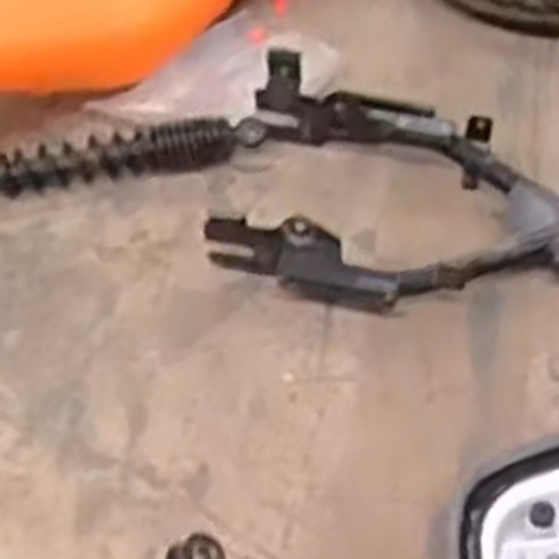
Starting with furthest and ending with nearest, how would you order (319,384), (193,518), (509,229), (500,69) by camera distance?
(500,69) > (509,229) > (319,384) > (193,518)

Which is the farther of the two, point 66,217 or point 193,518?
point 66,217

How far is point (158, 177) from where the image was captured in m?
1.196

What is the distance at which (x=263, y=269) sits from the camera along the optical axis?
109.3 cm

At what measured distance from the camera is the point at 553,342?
1.042 meters

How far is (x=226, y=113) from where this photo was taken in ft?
3.923

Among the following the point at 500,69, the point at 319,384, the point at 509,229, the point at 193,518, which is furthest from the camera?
the point at 500,69

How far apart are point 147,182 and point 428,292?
30.8cm

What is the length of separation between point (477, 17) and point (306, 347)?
508 mm

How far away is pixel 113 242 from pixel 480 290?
352 mm

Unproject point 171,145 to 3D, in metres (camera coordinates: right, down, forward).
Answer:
(-0.105, -0.130, 1.173)

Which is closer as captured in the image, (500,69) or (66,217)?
(66,217)

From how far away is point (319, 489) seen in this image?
941 mm

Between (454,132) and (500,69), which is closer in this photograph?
(454,132)

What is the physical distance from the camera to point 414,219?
116.4 centimetres

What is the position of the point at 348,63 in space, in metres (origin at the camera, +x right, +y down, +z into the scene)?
(0.075, -0.231, 1.284)

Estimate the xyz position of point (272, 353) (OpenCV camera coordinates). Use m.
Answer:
(-0.006, 0.066, 1.044)

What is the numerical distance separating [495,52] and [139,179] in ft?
1.398

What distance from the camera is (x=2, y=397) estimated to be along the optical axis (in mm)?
1017

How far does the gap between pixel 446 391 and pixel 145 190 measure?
1.230 feet

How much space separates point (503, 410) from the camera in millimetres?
995

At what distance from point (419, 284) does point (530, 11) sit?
0.437m

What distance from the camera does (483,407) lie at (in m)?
0.999
